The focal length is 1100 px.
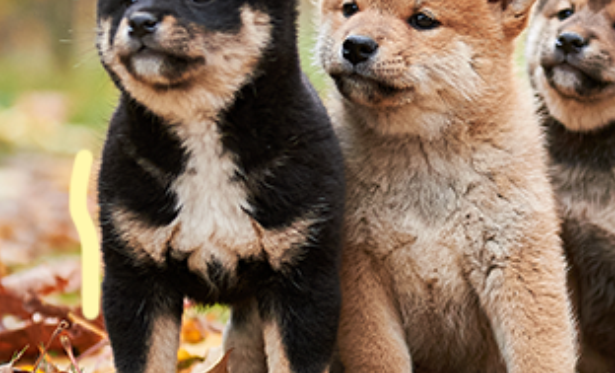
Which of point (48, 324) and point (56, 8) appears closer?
point (48, 324)

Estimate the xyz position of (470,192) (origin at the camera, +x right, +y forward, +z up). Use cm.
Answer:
(51, 341, -2)

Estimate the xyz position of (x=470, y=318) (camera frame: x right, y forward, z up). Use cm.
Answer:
(52, 347, -42)

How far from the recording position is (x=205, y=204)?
306cm

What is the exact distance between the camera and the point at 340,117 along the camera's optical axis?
3.65 metres

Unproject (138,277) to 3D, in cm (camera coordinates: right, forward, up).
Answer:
(-47, 311, -25)

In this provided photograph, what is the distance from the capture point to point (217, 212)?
3.05 metres

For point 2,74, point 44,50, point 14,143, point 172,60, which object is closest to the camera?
point 172,60

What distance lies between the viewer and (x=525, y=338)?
3309 millimetres

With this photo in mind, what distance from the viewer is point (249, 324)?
3.60 meters

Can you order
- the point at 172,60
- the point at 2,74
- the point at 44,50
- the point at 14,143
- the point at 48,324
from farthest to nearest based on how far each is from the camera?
1. the point at 44,50
2. the point at 2,74
3. the point at 14,143
4. the point at 48,324
5. the point at 172,60

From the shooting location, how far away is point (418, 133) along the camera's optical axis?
11.3 feet

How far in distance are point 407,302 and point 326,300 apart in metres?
0.45

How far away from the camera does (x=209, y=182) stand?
3065 millimetres

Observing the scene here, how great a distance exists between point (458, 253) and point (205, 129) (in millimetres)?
879

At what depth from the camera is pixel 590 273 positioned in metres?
3.83

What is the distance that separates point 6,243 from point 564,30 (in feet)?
15.5

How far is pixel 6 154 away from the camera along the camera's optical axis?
36.4 ft

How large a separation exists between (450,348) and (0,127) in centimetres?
895

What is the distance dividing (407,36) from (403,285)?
30.3 inches

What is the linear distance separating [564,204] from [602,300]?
0.38 metres

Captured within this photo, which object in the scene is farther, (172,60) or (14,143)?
(14,143)

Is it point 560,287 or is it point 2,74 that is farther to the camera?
point 2,74
